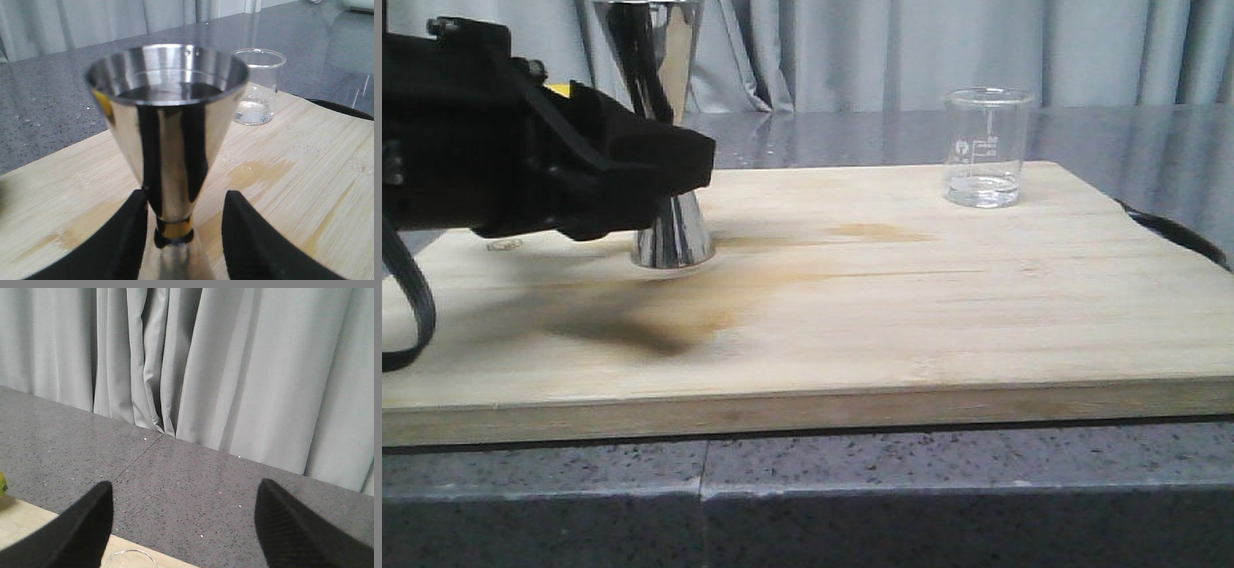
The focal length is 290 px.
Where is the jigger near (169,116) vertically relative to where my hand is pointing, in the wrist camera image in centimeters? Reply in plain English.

For the arm to point straight at the jigger near (169,116), its up/down shift in the gripper's own frame is 5.1 centimetres up.

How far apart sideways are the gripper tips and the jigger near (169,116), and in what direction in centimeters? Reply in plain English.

I need to move sideways to line up with the jigger near (169,116), and the move is 0.4 centimetres to the left.

